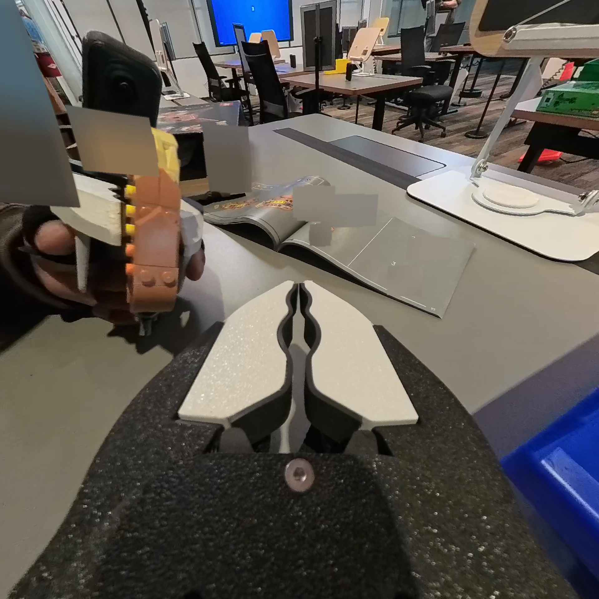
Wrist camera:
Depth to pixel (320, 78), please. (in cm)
244.5 centimetres
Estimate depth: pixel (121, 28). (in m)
4.709 metres
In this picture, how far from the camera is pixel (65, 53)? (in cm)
402.2 centimetres
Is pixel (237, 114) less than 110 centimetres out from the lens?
yes
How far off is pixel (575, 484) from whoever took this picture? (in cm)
9.7 centimetres
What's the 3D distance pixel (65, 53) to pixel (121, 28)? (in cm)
139.0 centimetres
